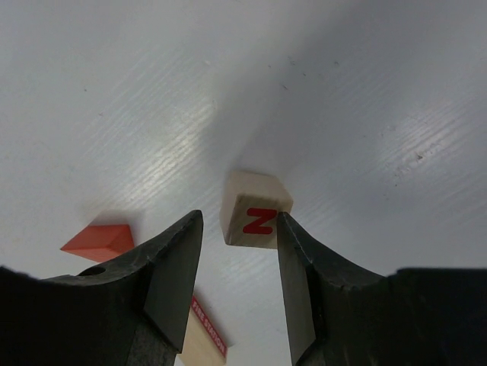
Q1. Cutting the photo along a vertical line between the cube near (x=254, y=197) and the red block near (x=99, y=244), which half, right or left, would the cube near (x=254, y=197) end up in?
A1. right

Q2. If this image were projected onto a thin screen and watched from behind the screen, would the red block near (x=99, y=244) appear to the right or left of the cube near (x=254, y=197)?
A2. right

